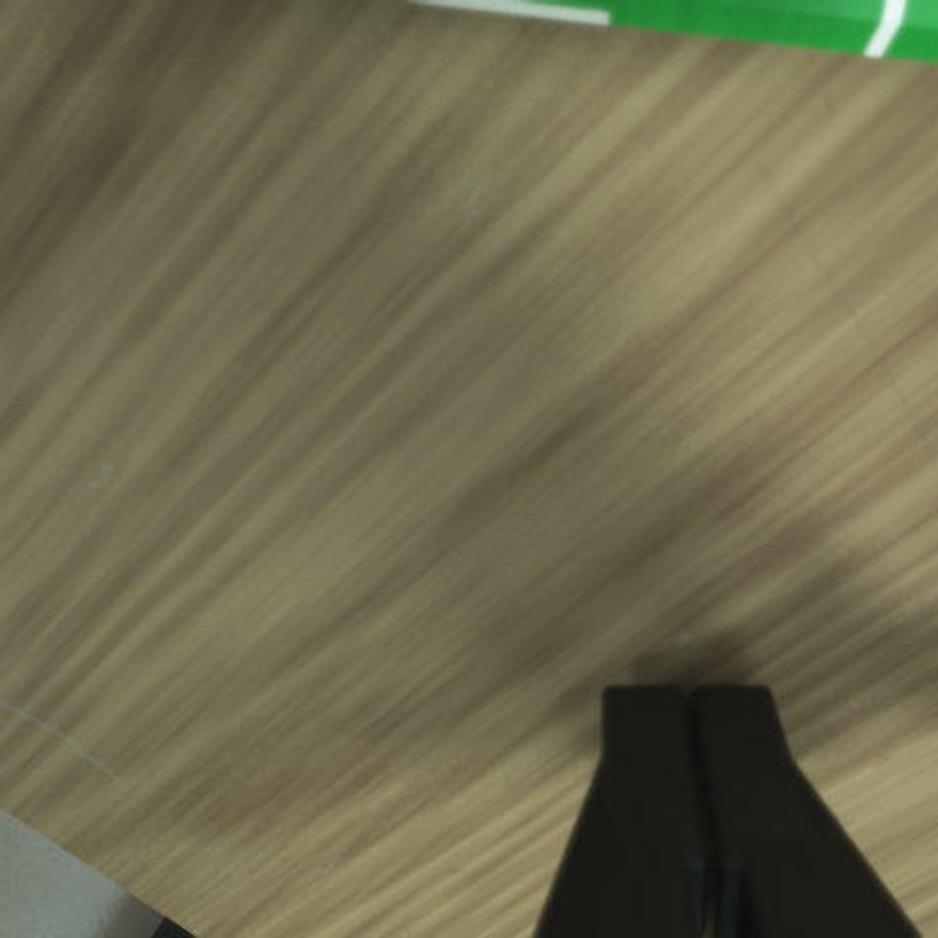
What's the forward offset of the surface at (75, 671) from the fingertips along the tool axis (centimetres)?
0.6 cm or so.
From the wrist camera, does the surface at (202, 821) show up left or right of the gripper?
Left, that's it.
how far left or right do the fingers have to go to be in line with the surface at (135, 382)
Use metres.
Approximately 0.064 m left.
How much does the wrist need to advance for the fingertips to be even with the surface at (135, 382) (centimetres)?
Approximately 0.5 cm.
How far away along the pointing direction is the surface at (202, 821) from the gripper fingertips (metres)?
Roughly 0.006 m.
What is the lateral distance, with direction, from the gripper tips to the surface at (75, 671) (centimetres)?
Around 8.2 cm left.
